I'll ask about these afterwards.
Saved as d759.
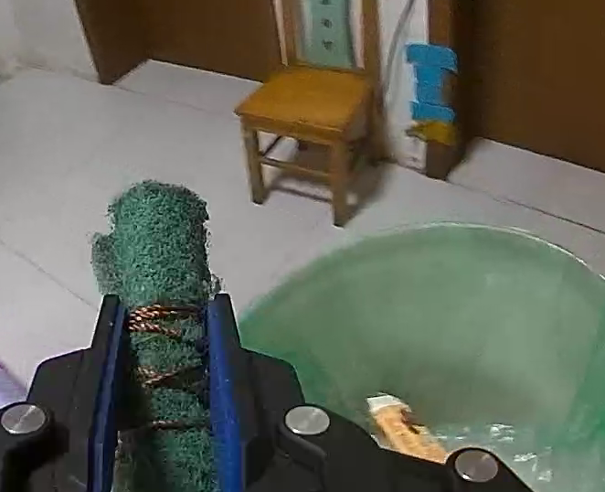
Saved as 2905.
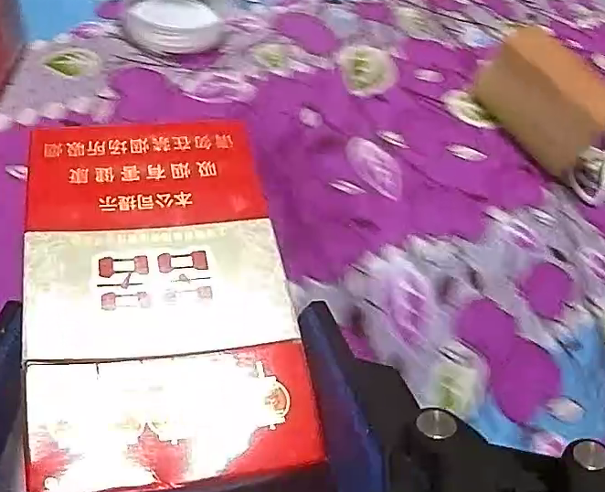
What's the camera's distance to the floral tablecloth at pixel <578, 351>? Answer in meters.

0.16

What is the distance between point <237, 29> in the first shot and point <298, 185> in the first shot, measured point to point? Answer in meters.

0.61

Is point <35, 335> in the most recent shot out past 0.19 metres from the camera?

No.

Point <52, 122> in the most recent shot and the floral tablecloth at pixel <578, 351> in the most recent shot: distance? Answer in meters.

0.18

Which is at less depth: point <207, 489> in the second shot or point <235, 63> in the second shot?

point <207, 489> in the second shot

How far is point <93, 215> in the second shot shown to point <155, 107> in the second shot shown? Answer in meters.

0.07

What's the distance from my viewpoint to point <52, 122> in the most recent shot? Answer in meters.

0.16

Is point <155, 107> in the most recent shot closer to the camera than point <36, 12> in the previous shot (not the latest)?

Yes.

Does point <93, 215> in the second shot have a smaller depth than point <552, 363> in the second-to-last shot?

Yes.

